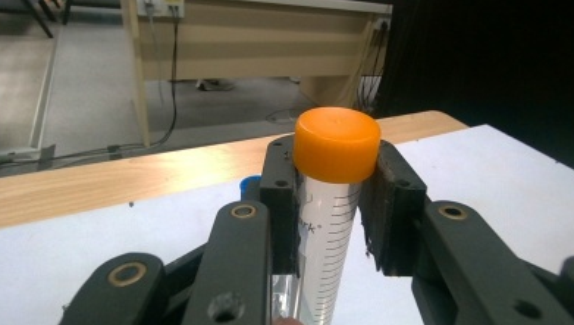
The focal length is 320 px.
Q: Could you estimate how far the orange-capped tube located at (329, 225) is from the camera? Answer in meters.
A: It's about 0.091 m away.
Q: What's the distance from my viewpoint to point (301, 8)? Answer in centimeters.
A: Looks like 147.9 cm.
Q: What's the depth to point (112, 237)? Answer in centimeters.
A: The depth is 26.3 cm.
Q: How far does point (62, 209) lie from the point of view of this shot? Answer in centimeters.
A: Somewhere near 30.7 cm.
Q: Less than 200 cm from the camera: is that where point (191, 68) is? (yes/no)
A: Yes.
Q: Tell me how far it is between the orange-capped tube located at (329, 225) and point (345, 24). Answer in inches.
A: Looks like 67.9 in.
